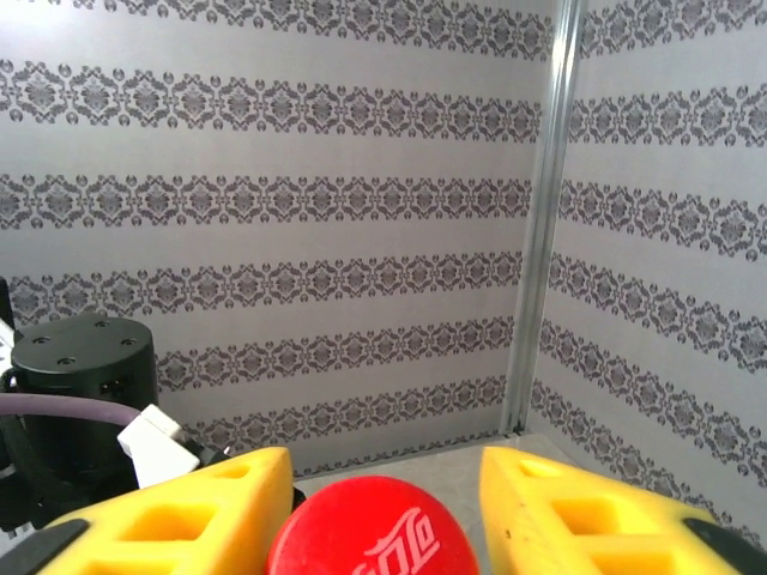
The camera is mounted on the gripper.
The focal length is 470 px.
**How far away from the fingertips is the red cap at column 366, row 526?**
0.022 m

